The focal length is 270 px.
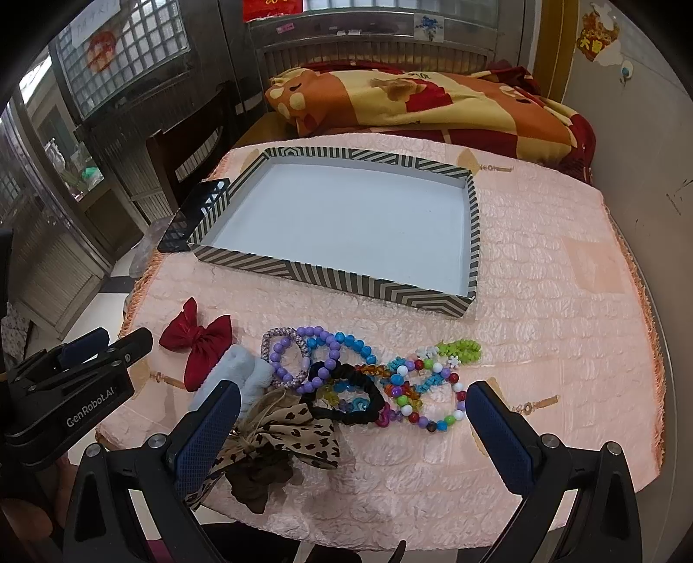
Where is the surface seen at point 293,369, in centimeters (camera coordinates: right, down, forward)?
(-5.1, 5.7, 23.5)

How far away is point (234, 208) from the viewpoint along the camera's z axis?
0.343 m

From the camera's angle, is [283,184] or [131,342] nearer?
[131,342]

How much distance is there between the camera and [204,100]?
0.545 metres

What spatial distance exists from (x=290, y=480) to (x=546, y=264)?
0.379 meters

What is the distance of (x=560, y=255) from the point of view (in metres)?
0.284

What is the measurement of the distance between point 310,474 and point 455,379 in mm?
148

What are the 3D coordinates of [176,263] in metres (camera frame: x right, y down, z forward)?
(-0.234, -0.059, 0.304)

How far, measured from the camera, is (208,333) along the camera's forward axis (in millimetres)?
239

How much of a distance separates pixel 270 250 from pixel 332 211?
94 mm

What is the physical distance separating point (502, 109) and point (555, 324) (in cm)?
36.4

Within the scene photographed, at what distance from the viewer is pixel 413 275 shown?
0.274 meters

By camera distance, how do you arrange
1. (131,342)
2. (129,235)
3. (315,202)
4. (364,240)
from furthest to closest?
(129,235) > (315,202) > (364,240) > (131,342)

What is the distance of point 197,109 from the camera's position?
393 millimetres

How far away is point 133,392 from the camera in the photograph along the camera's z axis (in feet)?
0.331

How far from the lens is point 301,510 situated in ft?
0.560

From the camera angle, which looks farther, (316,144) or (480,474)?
(316,144)
